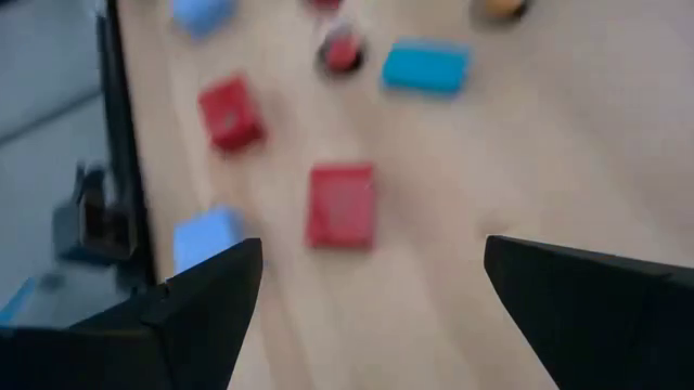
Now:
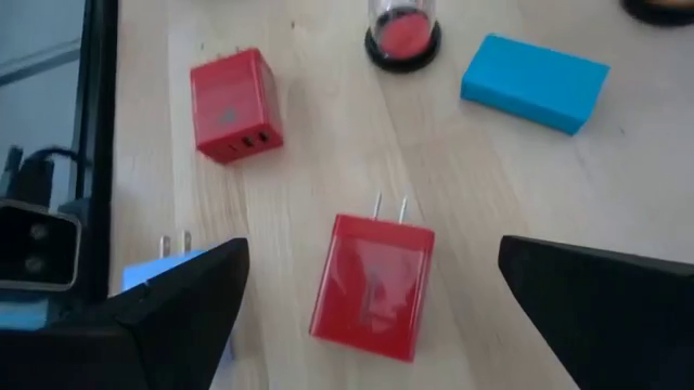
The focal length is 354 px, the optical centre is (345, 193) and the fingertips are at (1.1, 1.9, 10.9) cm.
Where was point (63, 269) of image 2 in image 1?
[124, 243]
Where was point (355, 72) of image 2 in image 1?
[311, 80]
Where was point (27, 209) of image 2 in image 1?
[94, 205]
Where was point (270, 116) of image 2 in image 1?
[257, 116]
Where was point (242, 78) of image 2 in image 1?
[234, 97]
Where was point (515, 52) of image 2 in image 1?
[410, 53]
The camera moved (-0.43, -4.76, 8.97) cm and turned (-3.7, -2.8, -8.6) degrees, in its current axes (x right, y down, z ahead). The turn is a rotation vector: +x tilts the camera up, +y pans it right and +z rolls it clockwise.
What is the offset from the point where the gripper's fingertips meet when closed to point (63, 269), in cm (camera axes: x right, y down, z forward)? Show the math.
In image 1: (124, 243)
Lens distortion: small
Corrected for the turn = (124, 243) rotated by (3.7, 2.8, 8.6) degrees = (145, 188)
Parallax in x = 145 - 63 = 82 px
Pixels from centre = 145 - 345 = -200 px
Depth = (focal length · move right - pixels from centre · move ahead) / parallax = (354 · (-0.43) - (-200) · 8.97) / 82 = (-152.22 - (-1794)) / 82 = 1641.78 / 82 = 20.0 cm
Right of the camera ≈ -16.2 cm
Down from the camera ≈ 4.3 cm
Offset = (right, down, depth) - fingertips = (-16.2, 4.3, 20.0) - (1.1, 1.9, 10.9) = (-17.3, 2.4, 9.1) cm
Would the fingertips close on that exact spot? no
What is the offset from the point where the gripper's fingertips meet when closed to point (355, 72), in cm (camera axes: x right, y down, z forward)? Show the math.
In image 1: (311, 80)
Lens distortion: small
Corrected for the turn = (311, 80) rotated by (3.7, 2.8, 8.6) degrees = (347, 52)
Parallax in y = 52 - 72 = -20 px
Pixels from centre = 52 - 193 = -141 px
Depth = (focal length · move down - pixels from centre · move ahead) / parallax = (354 · (-4.76) - (-141) · 8.97) / (-20) = (-1685.04 - (-1264.77)) / (-20) = -420.27 / (-20) = 21.0 cm
Right of the camera = (x - centre x) · depth / focal length = (355 - 345) · 21.0 / 354 = 0.6 cm
Down from the camera = (y - centre y) · depth / focal length = (72 - 193) · 21.0 / 354 = -7.2 cm
Offset = (right, down, depth) - fingertips = (0.6, -7.2, 21.0) - (1.1, 1.9, 10.9) = (-0.5, -9.1, 10.1) cm
Would the fingertips close on that exact spot? no
